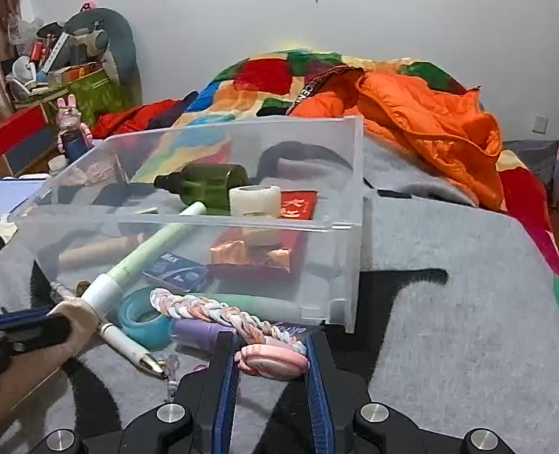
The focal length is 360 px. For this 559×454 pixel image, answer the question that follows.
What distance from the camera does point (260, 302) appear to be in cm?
20.4

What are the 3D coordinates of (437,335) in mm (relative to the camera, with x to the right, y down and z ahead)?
(94, 62, 194)

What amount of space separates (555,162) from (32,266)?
72.63 inches

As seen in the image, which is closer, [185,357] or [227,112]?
[185,357]

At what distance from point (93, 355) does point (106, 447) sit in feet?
0.54

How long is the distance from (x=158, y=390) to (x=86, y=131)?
4.213 feet

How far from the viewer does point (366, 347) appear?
19.5cm

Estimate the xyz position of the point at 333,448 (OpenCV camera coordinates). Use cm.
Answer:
(1.2, 4.6, 6.5)

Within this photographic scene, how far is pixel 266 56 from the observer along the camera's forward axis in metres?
0.95

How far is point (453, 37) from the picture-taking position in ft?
4.68

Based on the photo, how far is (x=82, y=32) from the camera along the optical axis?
1.58 m

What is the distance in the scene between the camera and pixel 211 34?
1672 millimetres

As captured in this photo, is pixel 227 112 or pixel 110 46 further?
pixel 110 46

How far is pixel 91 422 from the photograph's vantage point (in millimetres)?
158

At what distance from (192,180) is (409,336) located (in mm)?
225

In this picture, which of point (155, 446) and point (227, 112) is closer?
point (155, 446)

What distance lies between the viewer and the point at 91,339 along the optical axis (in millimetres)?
211
